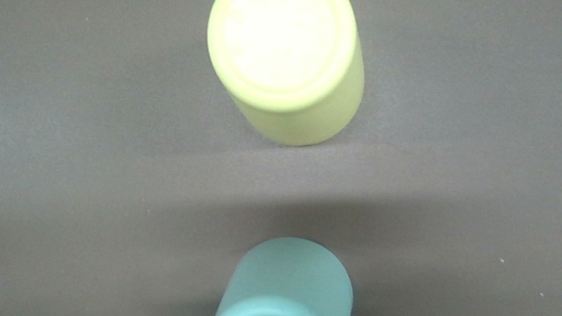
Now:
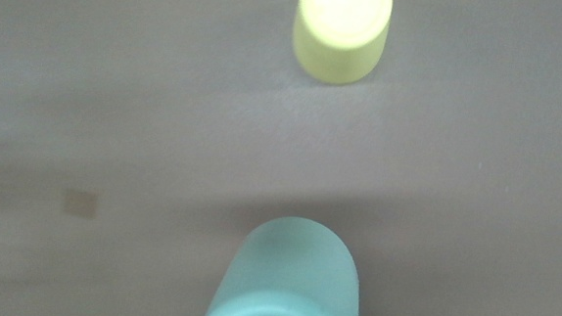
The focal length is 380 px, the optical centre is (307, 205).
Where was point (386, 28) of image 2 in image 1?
[355, 71]
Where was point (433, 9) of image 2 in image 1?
[431, 41]
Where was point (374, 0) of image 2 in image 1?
[328, 34]
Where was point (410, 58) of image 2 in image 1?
[401, 108]
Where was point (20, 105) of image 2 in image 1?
out of view
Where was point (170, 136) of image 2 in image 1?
[78, 215]
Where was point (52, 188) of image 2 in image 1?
out of view
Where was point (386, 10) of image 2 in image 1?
[348, 49]
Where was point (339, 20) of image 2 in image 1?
[273, 66]
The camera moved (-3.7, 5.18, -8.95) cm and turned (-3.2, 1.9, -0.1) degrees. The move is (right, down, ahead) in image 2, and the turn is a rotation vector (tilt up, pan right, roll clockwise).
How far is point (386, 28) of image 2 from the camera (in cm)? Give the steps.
In image 1: (355, 71)
Lens distortion: small
Without the rotation = (355, 71) rotated by (3.2, -1.9, 0.1) degrees = (343, 47)
Shift in x = 343 − 386 = -43 px
Pixels from centre = 343 − 307 = 36 px
Depth = (focal length × move right − pixels from centre × move ahead) / shift = (380 × (-3.7) − 36 × (-8.95)) / (-43) = (-1406 − (-322.2)) / (-43) = -1083.8 / (-43) = 25.2 cm
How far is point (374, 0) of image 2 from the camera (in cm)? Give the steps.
In image 1: (328, 34)
Lens distortion: small
Without the rotation = (328, 34) rotated by (3.2, -1.9, 0.1) degrees = (316, 8)
Shift in x = 316 − 374 = -58 px
Pixels from centre = 316 − 307 = 9 px
Depth = (focal length × move right − pixels from centre × move ahead) / shift = (380 × (-3.7) − 9 × (-8.95)) / (-58) = (-1406 − (-80.55)) / (-58) = -1325.45 / (-58) = 22.9 cm
